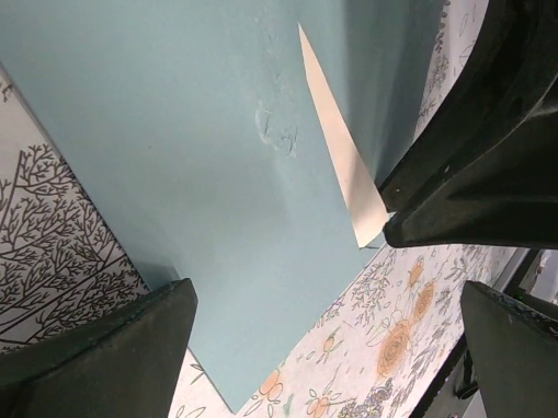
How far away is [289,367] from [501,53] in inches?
6.45

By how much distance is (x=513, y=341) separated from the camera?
0.324 feet

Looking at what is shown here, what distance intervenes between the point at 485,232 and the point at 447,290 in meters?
0.179

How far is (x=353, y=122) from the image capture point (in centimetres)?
20.0

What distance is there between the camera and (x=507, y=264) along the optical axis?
471 mm

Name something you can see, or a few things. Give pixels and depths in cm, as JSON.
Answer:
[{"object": "envelope", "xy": [181, 108], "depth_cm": 13.8}]

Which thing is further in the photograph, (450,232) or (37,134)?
(450,232)

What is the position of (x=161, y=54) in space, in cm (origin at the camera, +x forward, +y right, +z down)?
(12.9, -3.0, -4.0)

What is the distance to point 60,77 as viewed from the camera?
0.370 feet

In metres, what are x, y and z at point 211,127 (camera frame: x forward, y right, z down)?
(0.147, -0.020, -0.024)

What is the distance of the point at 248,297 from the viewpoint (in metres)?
0.181

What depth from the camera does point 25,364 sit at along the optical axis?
8.3cm

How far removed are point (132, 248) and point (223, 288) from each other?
0.042 metres

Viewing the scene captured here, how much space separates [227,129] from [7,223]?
0.216 feet

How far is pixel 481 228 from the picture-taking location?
192mm

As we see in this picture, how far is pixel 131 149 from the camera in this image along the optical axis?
13.0cm

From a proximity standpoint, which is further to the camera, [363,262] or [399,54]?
[363,262]

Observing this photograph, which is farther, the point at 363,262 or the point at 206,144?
the point at 363,262
